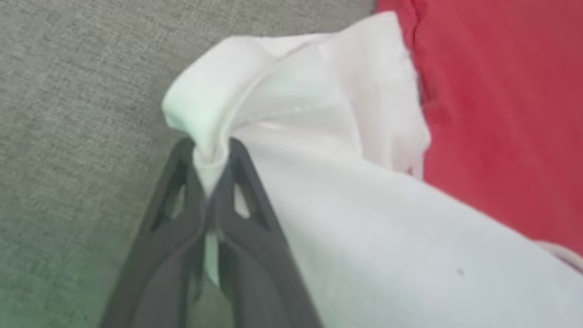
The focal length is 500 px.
Measured from the camera, pixel [439, 166] sits behind pixel [96, 297] by 1.3 inches.
Looking through the camera, pixel [82, 252] is about 4.7 inches away.
The image puts pixel [30, 170] at a depth of 4.7 inches.
